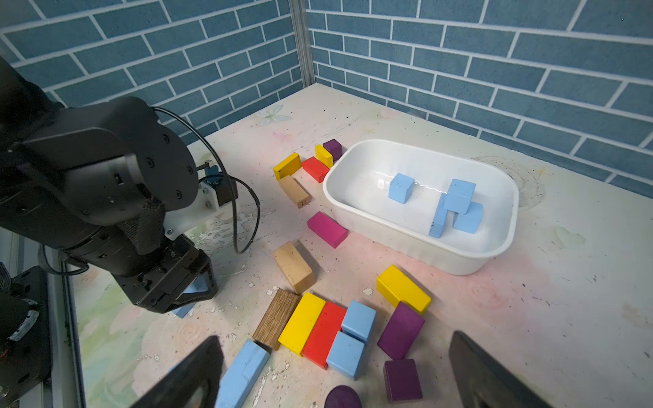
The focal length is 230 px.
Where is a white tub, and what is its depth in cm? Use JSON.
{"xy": [357, 194], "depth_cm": 41.4}
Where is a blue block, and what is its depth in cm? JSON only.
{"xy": [359, 316], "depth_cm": 25.2}
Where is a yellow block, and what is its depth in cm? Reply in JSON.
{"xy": [395, 285], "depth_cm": 27.1}
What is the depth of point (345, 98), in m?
0.668
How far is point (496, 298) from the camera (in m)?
0.277
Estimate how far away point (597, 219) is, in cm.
33.6
